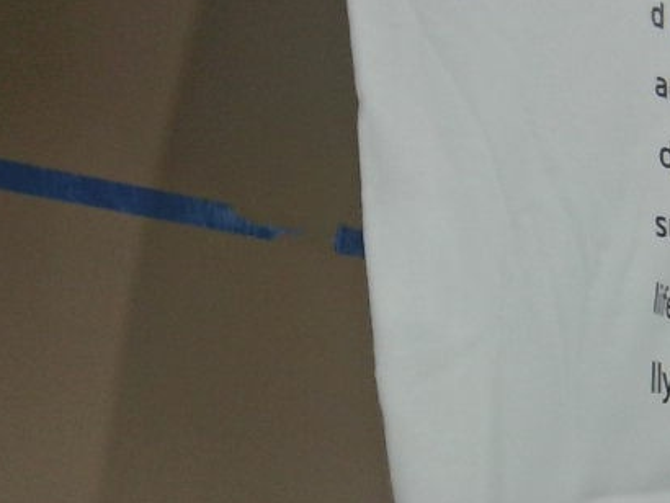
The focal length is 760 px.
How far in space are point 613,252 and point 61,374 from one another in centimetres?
19.4

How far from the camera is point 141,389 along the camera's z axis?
0.927ft

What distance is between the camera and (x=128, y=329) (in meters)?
0.280

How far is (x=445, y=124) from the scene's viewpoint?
7.57 inches

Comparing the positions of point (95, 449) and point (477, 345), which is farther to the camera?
point (95, 449)

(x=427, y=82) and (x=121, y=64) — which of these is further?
(x=121, y=64)

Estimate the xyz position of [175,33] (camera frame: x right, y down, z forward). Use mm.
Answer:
(-55, -75, 273)

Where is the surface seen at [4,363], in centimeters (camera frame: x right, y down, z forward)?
(-11.6, 4.0, 27.7)

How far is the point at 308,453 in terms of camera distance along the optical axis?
29.3 cm

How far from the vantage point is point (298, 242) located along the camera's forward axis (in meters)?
0.283

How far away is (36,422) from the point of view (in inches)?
11.00

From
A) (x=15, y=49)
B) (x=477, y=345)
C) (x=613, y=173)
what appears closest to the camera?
(x=477, y=345)

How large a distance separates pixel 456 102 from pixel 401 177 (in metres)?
0.028

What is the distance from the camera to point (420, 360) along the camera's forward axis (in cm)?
17.6

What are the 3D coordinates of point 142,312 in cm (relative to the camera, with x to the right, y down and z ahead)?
(-6.9, 2.2, 28.0)

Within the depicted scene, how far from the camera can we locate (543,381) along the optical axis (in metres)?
0.194

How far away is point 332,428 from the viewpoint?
0.963 feet

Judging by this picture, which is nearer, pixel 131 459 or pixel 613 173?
pixel 613 173

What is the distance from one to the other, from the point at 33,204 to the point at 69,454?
9.0 cm

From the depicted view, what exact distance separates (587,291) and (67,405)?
18.7 cm

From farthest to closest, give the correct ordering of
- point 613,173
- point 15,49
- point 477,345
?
point 15,49, point 613,173, point 477,345

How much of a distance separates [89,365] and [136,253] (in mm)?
44

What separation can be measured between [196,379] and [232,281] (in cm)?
3.9
